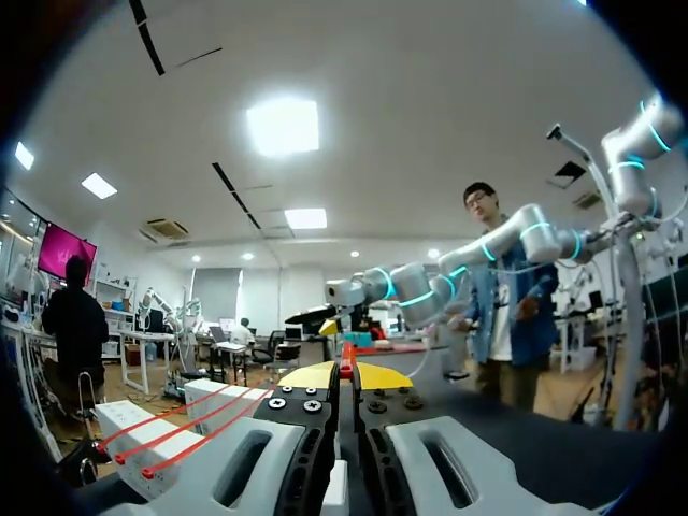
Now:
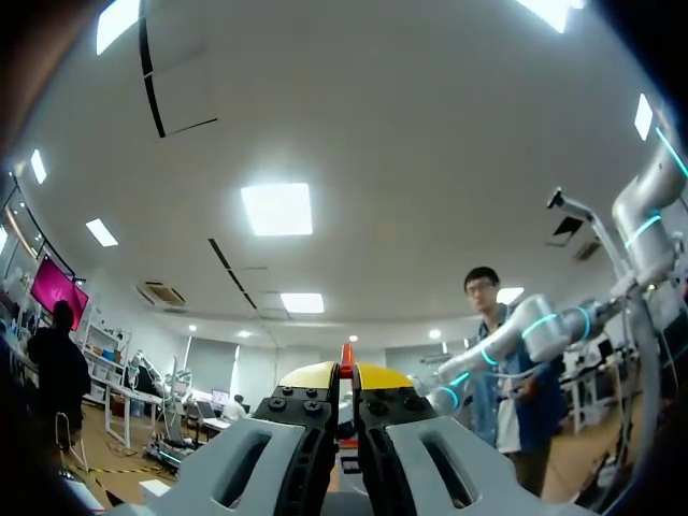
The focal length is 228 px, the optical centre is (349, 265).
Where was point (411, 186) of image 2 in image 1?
[417, 106]
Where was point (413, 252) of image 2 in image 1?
[416, 169]
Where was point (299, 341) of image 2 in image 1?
[302, 259]
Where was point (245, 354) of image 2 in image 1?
[249, 277]
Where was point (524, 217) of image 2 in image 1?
[527, 151]
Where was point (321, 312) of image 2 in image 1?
[325, 227]
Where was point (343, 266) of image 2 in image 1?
[347, 180]
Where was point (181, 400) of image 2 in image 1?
[192, 330]
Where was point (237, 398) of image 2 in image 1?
[243, 321]
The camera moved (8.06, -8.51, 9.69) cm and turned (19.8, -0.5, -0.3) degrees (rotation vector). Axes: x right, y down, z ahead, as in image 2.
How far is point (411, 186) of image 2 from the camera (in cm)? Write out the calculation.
Match in image 1: (417, 106)
Lens distortion: too large to triangulate
Depth ≈ 179.1 cm
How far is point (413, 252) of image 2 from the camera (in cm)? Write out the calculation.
Match in image 1: (416, 169)
Lens distortion: too large to triangulate
Depth ≈ 251.2 cm
